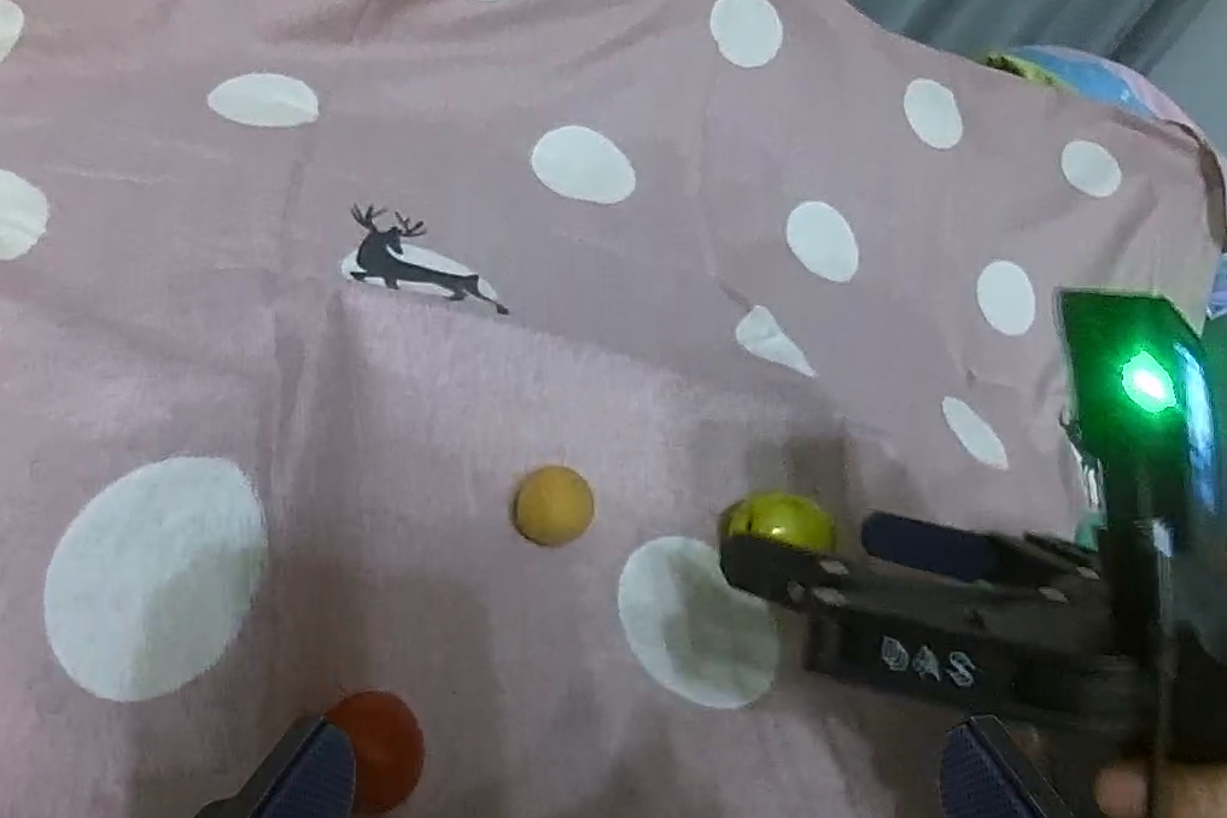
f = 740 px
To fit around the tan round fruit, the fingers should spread 2.9 centimeters.
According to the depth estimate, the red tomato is 15.8 centimeters from the camera.
